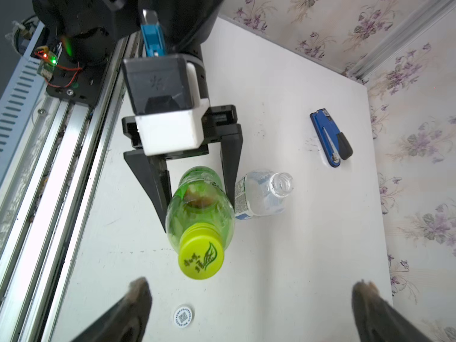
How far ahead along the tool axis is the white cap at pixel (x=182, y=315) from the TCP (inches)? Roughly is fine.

Around 6in

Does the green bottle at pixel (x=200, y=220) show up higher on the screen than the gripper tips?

Yes

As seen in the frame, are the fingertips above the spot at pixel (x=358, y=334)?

Yes

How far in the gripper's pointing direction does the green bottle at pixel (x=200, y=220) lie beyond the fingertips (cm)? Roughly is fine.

Around 6cm

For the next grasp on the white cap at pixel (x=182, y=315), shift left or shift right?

Left

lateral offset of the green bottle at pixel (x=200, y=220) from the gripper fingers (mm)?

Left by 35mm

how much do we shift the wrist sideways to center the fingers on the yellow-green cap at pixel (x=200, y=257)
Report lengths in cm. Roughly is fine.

Left by 3cm

